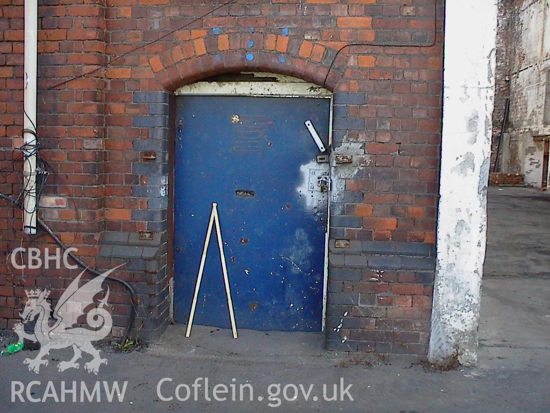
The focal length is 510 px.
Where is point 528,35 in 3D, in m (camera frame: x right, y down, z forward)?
(10.22, -6.91, 20.69)

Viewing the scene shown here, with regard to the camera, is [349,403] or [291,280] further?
[291,280]

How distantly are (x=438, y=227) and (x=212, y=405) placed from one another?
2115mm

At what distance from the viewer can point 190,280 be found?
4613mm

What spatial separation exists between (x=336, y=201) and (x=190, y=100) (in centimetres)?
155

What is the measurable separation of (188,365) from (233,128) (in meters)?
1.99

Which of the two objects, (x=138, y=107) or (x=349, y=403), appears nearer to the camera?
(x=349, y=403)

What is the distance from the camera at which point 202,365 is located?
13.1ft

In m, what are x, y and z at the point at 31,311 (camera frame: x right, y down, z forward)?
(-2.07, 0.89, 4.36)

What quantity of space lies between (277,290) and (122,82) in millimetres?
2199

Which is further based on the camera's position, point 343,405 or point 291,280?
point 291,280

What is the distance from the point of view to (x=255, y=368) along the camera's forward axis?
3951 mm

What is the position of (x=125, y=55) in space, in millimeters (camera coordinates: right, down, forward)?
(-1227, -1237, 4211)

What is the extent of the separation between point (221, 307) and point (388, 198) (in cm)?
177

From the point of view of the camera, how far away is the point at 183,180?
14.9ft

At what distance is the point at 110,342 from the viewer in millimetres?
4270

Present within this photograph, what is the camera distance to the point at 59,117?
166 inches

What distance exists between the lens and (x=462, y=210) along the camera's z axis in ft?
12.9

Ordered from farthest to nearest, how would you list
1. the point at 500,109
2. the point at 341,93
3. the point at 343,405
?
the point at 500,109
the point at 341,93
the point at 343,405

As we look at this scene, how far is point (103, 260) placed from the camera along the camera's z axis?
4258mm

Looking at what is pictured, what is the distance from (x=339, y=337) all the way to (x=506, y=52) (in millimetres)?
22268

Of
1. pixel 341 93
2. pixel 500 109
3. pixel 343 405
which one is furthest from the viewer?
pixel 500 109

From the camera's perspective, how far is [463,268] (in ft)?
13.0
